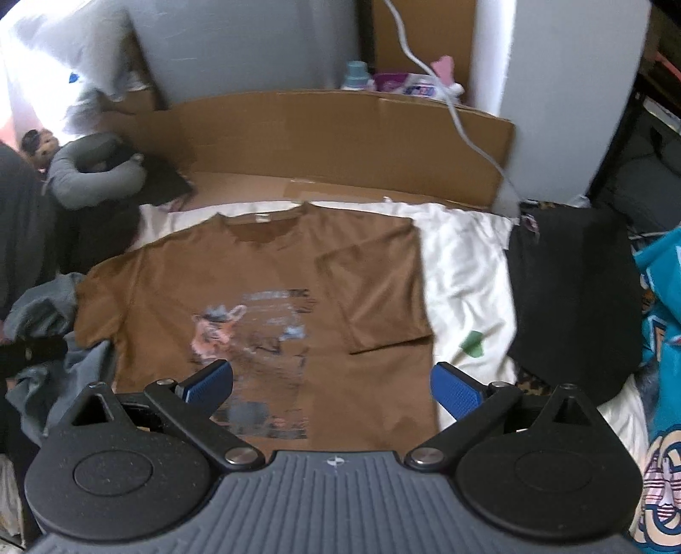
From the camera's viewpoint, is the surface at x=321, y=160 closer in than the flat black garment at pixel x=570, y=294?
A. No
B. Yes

A. No

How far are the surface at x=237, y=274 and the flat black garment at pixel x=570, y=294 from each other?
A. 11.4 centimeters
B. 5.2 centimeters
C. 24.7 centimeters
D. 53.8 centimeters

D. 53.8 centimeters

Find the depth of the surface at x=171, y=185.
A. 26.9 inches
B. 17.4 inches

A. 26.9 inches

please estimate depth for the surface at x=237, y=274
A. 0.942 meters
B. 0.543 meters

B. 0.543 meters

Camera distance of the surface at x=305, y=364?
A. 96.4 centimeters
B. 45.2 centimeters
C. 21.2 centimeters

B. 45.2 centimeters

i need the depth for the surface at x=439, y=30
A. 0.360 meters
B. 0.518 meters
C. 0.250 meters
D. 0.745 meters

B. 0.518 meters

